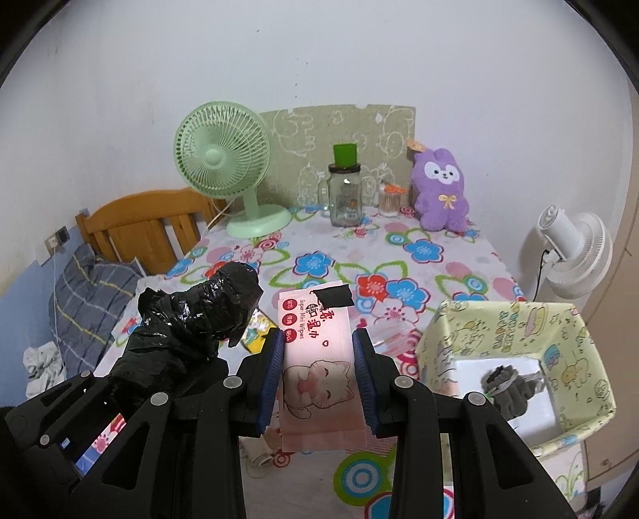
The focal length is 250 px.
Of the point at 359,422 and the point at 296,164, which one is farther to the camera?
the point at 296,164

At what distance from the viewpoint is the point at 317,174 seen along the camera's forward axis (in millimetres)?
635

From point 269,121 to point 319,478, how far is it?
0.722 meters

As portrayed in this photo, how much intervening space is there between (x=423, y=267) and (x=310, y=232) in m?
0.262

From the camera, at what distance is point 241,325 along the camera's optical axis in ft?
0.388

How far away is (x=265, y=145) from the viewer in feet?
1.378

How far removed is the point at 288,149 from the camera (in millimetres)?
600

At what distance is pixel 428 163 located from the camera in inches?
19.81

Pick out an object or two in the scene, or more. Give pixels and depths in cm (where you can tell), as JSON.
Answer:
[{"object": "white fan", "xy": [575, 247]}, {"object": "yellow-green fabric box", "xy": [515, 319], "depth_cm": 19.1}]

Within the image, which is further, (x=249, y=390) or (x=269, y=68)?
(x=269, y=68)

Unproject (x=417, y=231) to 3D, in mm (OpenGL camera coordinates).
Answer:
(224, 94, -518)

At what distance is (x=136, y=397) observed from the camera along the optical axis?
71 millimetres

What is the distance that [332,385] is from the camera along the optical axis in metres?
0.105

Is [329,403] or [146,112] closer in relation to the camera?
[329,403]

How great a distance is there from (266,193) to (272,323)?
19.30 inches

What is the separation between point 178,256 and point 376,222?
0.758 metres

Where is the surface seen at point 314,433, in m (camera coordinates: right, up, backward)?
(-0.002, -0.073, -0.095)

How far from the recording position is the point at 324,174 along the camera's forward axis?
63.2 cm
